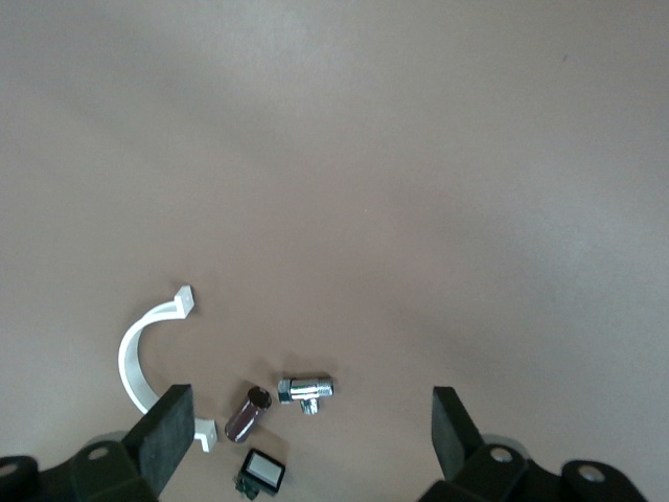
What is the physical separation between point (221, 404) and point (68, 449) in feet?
0.770

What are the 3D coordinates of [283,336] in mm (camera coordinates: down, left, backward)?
(86, 58, -433)

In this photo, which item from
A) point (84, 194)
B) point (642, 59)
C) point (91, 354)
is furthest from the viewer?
point (91, 354)

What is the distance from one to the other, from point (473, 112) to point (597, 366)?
0.923 ft

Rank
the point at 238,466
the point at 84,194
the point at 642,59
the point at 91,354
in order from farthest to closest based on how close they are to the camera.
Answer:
the point at 238,466
the point at 91,354
the point at 84,194
the point at 642,59

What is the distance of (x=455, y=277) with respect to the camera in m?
0.390

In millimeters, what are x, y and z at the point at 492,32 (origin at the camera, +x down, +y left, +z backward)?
(-179, -124, -322)

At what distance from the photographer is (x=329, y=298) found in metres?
0.412

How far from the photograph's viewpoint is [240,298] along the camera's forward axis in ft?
1.392

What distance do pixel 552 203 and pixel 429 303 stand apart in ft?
0.474

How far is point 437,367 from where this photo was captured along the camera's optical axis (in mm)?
423

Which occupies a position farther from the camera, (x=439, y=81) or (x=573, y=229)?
(x=573, y=229)

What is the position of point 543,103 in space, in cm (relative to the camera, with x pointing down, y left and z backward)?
(-12.7, -17.0, -33.4)

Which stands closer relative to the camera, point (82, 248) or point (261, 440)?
point (82, 248)

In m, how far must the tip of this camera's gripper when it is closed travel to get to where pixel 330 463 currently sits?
0.368

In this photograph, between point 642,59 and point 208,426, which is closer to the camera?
point 642,59

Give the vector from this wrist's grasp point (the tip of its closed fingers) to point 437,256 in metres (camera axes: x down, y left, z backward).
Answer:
(-0.061, -0.105, -0.222)

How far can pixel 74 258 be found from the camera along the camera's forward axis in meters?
0.432

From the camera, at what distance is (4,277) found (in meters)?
0.450

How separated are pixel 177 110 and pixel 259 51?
0.307 feet

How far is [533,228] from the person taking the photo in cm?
36.7

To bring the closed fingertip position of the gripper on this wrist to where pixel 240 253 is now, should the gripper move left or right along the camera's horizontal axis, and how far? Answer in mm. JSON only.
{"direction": "left", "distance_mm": 87}

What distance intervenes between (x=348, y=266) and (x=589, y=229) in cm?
22.1

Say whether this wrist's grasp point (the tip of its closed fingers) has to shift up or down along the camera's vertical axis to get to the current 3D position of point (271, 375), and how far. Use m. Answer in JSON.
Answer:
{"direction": "down", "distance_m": 0.072}

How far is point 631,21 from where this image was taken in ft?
1.016

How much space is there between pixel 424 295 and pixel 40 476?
337 mm

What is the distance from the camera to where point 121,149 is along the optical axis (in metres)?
0.387
